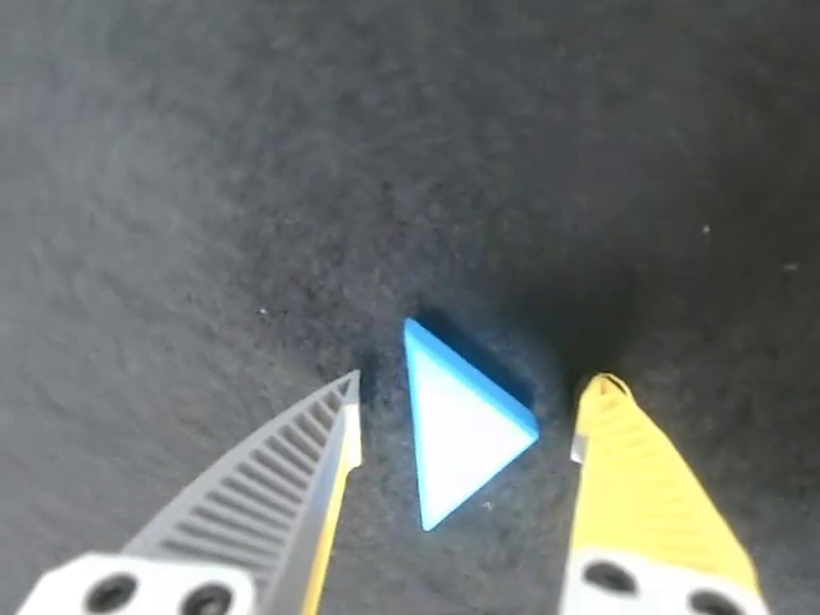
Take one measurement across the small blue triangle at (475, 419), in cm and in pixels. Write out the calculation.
Real size: about 2.4 cm
Edge pixels: (413, 425), (533, 414)
Size in pixels = sqrt((533 - 413)^2 + (425 - 414)^2) = 121 px
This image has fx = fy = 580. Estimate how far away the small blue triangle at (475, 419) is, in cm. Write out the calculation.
Distance from the camera = focal length * real size / size in pixels = 580 * 2.4 / 121 = 11.5 cm
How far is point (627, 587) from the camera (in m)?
0.073
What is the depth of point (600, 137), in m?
0.095
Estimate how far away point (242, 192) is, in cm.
10.2
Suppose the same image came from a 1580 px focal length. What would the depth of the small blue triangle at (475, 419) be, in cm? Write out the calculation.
Distance from the camera = focal length * real size / size in pixels = 1580 * 2.4 / 121 = 31.3 cm
